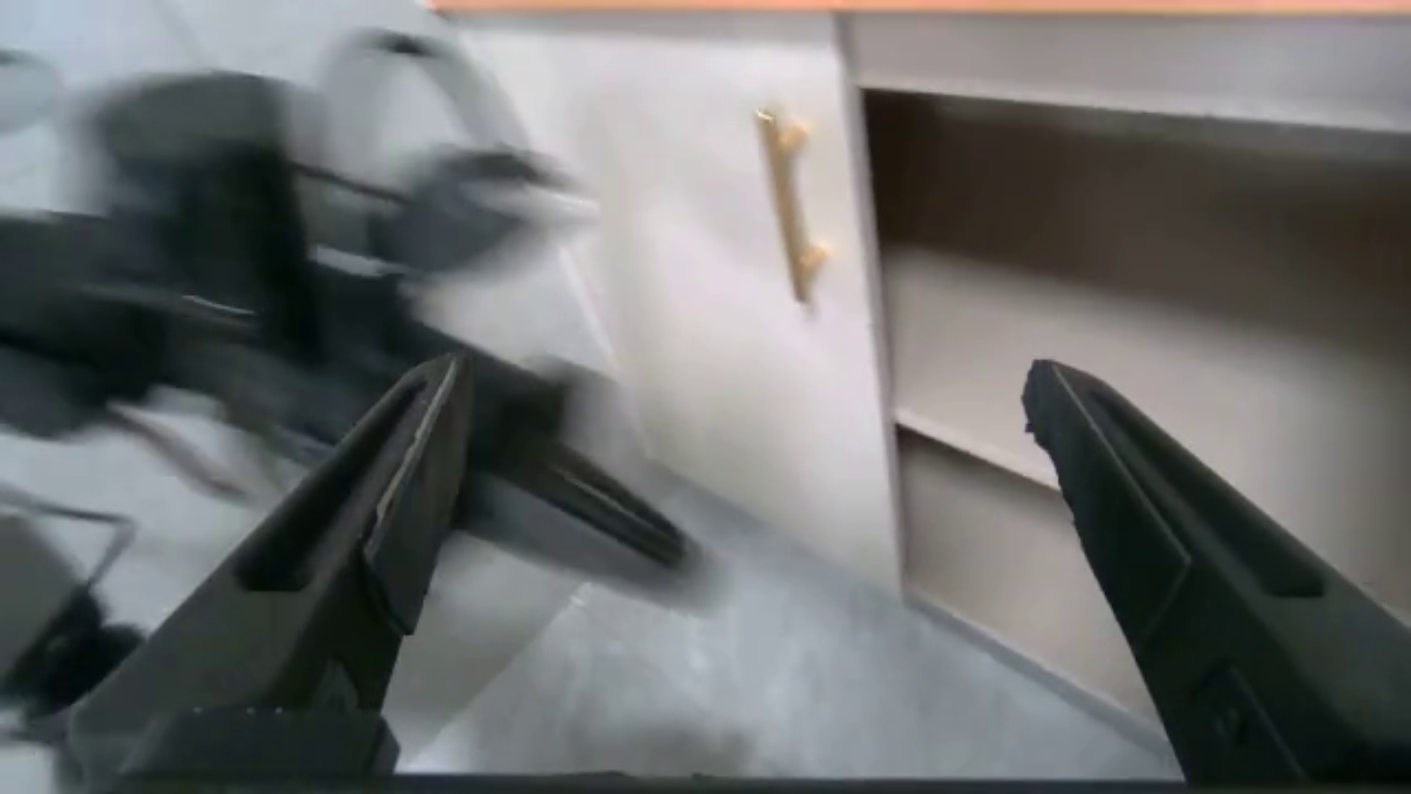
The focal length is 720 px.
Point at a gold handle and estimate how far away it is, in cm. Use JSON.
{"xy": [785, 135], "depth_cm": 45.6}
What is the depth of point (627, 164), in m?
0.62
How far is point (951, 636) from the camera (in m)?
0.90
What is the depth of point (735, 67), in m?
0.46
